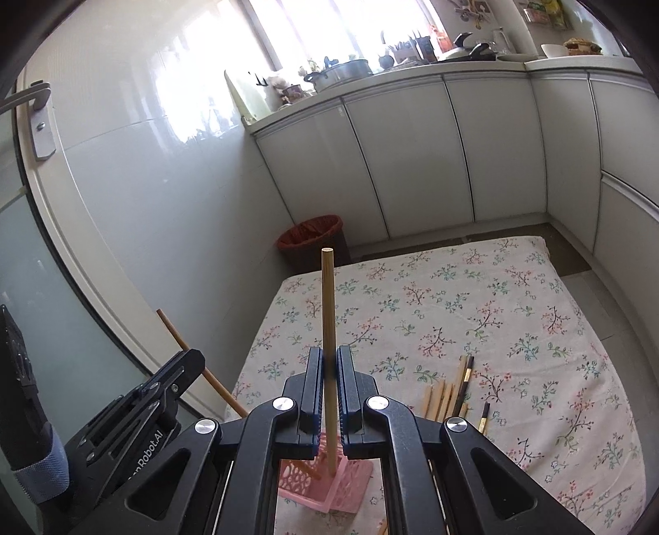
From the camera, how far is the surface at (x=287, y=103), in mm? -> That's 1113 mm.
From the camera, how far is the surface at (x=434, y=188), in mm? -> That's 911 mm.
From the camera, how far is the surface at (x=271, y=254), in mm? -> That's 924 mm.
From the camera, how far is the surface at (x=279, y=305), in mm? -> That's 557 mm.
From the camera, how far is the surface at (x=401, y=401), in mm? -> That's 297 mm.
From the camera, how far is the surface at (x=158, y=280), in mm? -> That's 467 mm.
